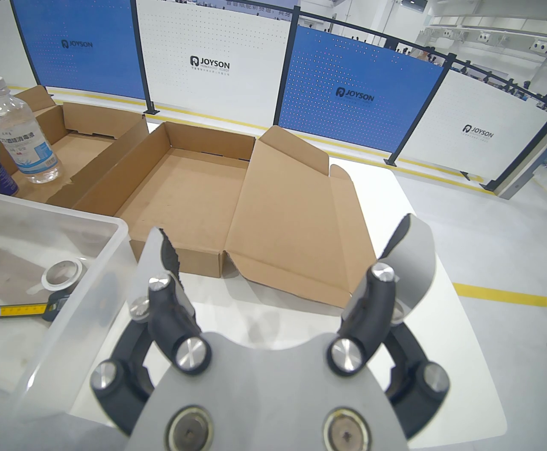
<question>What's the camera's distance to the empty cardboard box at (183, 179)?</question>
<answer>430 millimeters</answer>
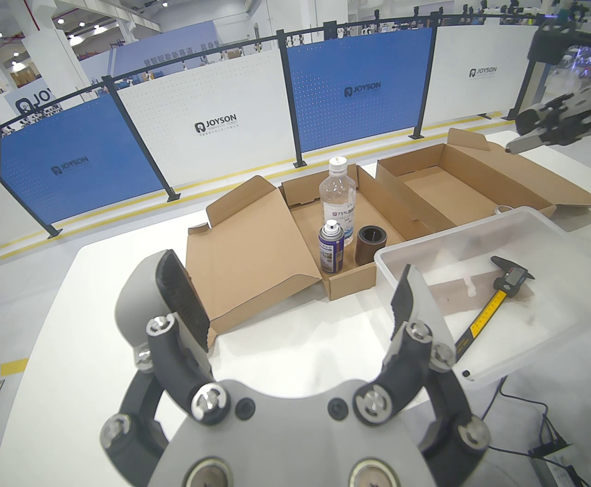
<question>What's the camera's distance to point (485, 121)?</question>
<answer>2572 millimeters</answer>
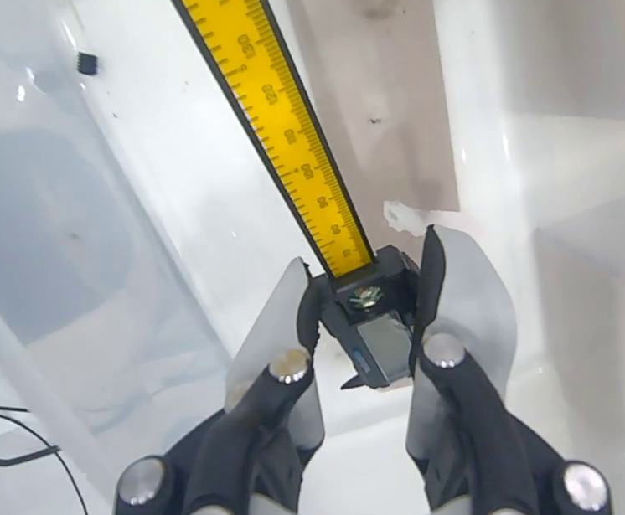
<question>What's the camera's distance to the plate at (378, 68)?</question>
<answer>171 millimeters</answer>
